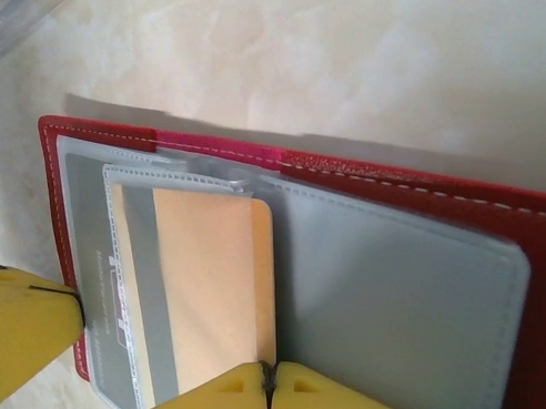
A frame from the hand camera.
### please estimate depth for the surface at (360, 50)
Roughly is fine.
0.08 m.

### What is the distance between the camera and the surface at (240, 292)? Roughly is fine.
0.09 m.

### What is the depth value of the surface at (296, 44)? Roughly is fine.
0.09 m.

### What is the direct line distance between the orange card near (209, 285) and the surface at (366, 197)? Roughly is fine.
0.04 m.

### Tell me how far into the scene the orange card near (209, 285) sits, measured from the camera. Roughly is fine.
0.10 m.

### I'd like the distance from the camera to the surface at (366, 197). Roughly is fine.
0.08 m.

